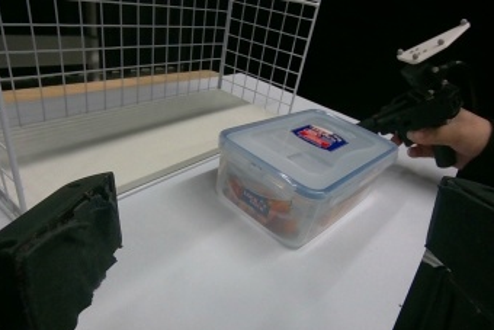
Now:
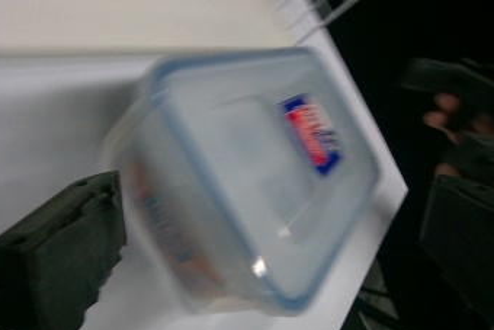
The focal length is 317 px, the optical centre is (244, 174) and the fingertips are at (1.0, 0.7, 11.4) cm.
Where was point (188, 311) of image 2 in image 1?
[290, 248]
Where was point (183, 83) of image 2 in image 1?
[235, 136]
